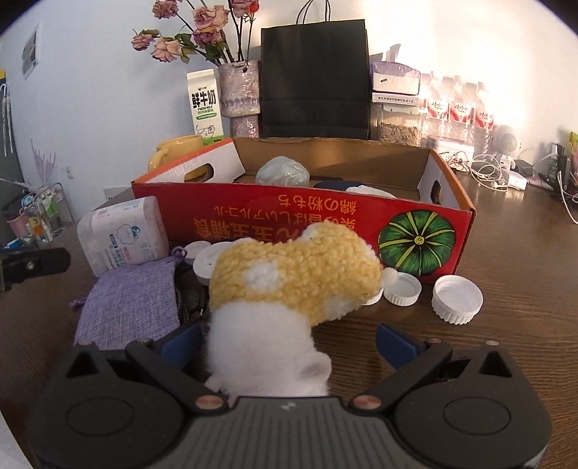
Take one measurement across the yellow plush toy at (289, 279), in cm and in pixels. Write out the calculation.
Real span ~ 9.7 cm
Edges: (210, 297), (379, 260)
Span in pixels = sqrt((379 - 210)**2 + (297 - 260)**2) = 173 px
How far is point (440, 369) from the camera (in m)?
0.073
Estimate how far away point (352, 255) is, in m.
0.143
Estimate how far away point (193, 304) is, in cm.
19.8
